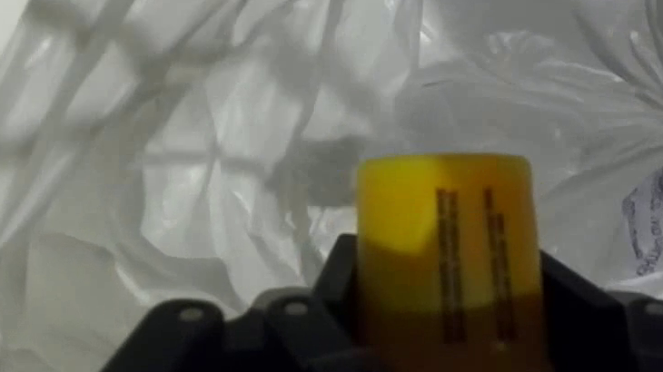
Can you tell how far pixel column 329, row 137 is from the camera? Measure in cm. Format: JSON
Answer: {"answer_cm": 22.3}
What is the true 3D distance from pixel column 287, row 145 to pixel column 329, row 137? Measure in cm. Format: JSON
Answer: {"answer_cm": 1.4}
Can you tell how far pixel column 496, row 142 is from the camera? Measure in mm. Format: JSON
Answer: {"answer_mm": 232}
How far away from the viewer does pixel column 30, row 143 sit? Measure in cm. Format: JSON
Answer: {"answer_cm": 21.6}
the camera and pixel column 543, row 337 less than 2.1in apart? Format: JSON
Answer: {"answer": false}
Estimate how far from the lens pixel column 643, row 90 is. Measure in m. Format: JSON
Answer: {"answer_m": 0.229}
